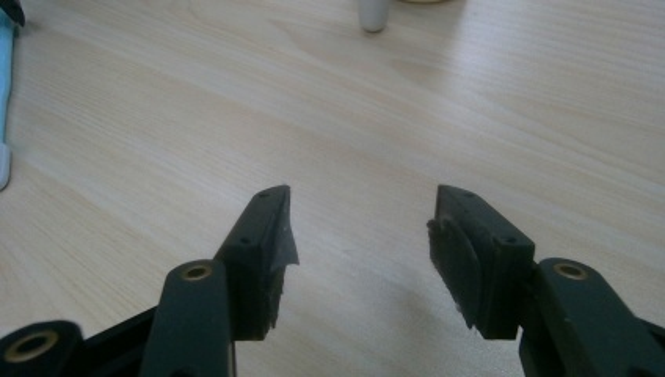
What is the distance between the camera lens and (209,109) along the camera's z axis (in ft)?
0.597

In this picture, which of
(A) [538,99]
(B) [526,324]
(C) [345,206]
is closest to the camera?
(B) [526,324]

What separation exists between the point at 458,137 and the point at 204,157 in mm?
123

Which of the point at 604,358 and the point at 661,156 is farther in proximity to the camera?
the point at 661,156

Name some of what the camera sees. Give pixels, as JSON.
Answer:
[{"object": "mug", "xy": [421, 0]}]

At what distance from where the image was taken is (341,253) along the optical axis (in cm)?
13.7

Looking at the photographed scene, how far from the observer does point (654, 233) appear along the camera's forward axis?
13.2 cm

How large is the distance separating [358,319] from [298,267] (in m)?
0.030

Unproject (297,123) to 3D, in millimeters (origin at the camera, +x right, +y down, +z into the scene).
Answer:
(-17, -34, 173)

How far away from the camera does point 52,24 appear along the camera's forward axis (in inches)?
9.09

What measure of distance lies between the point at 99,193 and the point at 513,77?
0.216 metres

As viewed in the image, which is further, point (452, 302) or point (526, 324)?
point (452, 302)

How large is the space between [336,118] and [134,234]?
108mm

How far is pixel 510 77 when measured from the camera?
180 millimetres

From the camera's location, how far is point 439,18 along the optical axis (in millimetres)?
210

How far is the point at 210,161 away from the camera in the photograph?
16.5 cm

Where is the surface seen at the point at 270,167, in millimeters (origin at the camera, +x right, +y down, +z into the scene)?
(-28, -11, 160)

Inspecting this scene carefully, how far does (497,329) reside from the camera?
74mm
